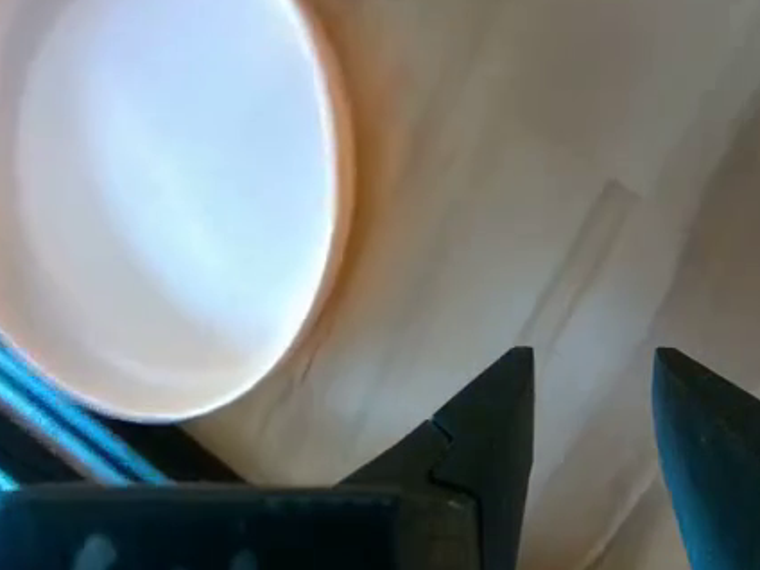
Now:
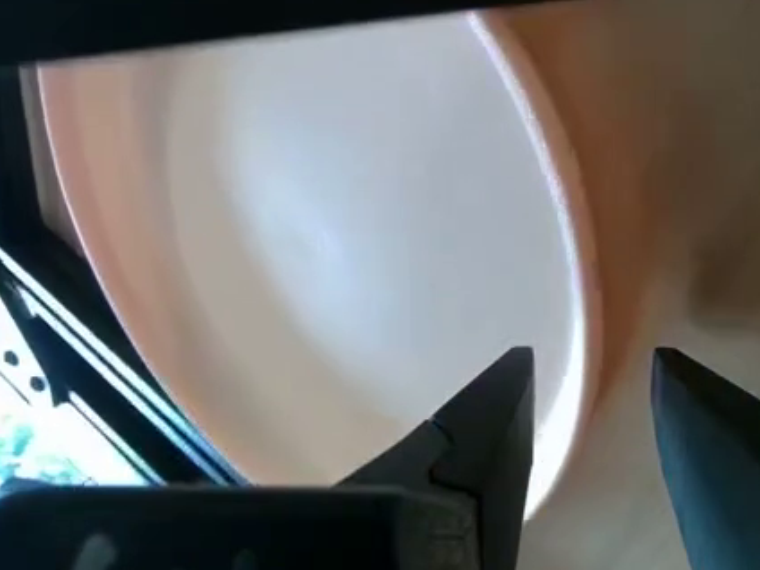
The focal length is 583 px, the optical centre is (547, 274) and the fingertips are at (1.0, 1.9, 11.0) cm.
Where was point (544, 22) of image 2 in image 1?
[335, 6]
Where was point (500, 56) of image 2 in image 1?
[301, 22]
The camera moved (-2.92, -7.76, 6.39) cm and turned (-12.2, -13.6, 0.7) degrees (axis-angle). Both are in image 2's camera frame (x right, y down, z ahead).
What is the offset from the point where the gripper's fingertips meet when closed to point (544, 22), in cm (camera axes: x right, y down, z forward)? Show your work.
In image 1: (335, 6)
Lens distortion: small
With the camera's turn undone = (335, 6) rotated by (12.2, 13.6, -0.7) degrees = (461, -139)
Parallax in y = -139 - 22 = -161 px
Pixels from centre = -139 - 274 = -413 px
Depth = (focal length × move down - pixels from centre × move ahead) / parallax = (583 × (-7.76) - (-413) × 6.39) / (-161) = (-4524.08 - (-2639.07)) / (-161) = -1885.01 / (-161) = 11.7 cm
Right of the camera = (x - centre x) × depth / focal length = (544 - 547) × 11.7 / 583 = -0.1 cm
Down from the camera = (y - centre y) × depth / focal length = (22 - 274) × 11.7 / 583 = -5.1 cm
From the fingertips = (right, down, depth) - fingertips = (-0.1, -5.1, 11.7) - (1.0, 1.9, 11.0) = (-1.1, -7.0, 0.7) cm
Between the fingers? no
